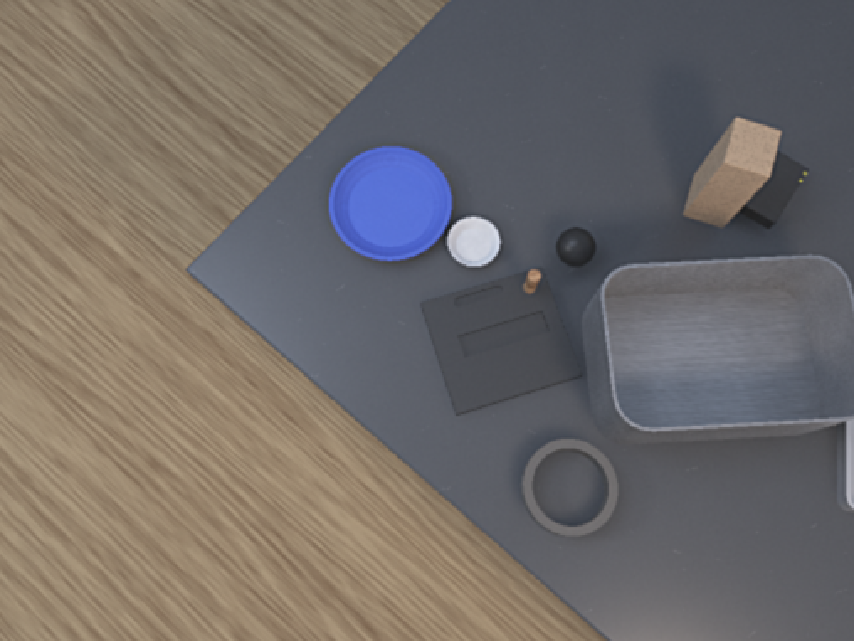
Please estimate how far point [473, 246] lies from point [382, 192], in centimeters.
12.0
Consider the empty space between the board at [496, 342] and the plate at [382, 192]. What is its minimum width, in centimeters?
5.1
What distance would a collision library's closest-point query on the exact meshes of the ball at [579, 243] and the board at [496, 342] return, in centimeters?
2.1
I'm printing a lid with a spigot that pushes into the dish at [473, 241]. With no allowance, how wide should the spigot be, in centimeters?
5.5
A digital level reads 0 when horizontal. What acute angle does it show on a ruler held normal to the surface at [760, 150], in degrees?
90
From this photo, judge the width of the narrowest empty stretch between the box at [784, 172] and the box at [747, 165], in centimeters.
0.9
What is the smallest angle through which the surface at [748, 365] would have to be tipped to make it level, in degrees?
0
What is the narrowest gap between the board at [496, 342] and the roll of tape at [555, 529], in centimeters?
5.6
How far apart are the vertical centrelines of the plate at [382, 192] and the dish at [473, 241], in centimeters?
10.2
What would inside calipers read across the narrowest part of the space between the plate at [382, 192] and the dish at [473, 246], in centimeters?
0.7
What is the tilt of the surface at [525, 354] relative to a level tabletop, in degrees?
0
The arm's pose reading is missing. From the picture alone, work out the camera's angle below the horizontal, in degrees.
76
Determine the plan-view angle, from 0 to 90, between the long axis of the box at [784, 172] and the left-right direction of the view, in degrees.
55
